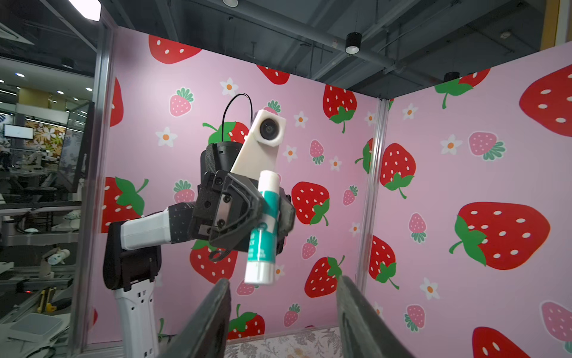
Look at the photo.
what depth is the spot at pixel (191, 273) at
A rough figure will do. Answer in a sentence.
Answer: It's 27 in away.
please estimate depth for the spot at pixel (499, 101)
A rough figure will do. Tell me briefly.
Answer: Looks like 21 in.
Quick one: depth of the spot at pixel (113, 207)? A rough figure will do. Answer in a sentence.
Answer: It's 24 in away.
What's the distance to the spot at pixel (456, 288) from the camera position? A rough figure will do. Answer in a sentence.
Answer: The camera is 23 in from the spot at pixel (456, 288).
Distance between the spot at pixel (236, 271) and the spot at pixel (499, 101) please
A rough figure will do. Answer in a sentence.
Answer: I get 36 in.
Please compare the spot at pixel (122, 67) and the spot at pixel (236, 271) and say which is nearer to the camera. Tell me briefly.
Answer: The spot at pixel (122, 67), it seems.
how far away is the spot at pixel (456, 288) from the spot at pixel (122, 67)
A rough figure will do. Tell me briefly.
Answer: 45 in
